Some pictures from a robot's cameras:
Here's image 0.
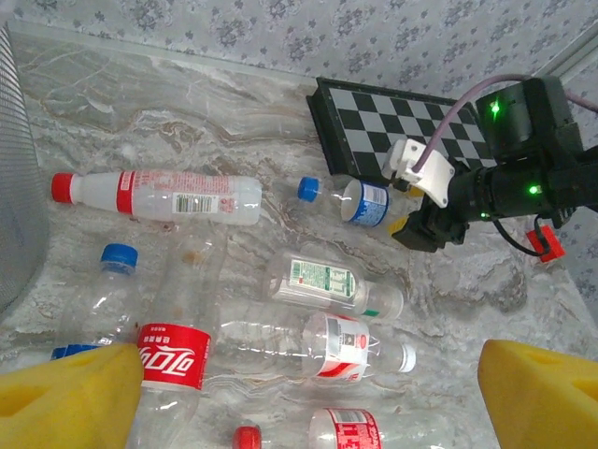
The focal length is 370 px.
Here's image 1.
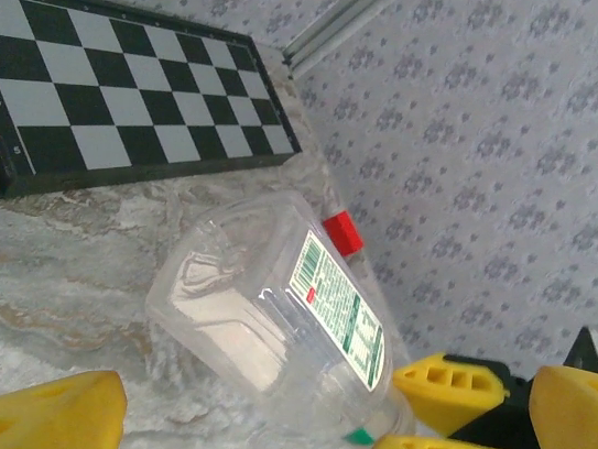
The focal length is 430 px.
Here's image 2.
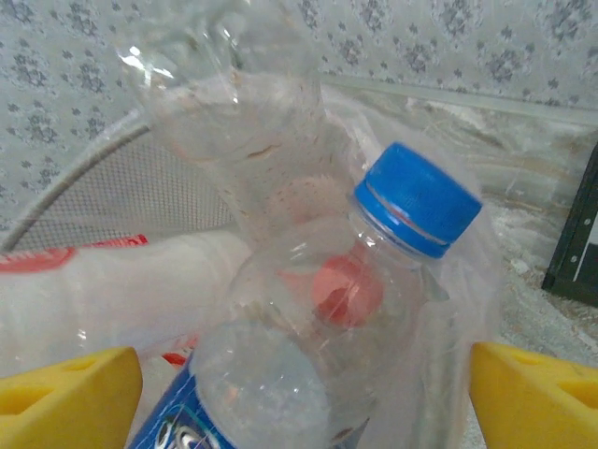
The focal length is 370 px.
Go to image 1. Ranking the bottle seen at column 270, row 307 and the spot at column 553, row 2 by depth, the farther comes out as the spot at column 553, row 2.
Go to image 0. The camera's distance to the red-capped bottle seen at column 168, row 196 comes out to 370 mm.
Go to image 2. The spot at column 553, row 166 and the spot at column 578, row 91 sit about 108 mm from each other.
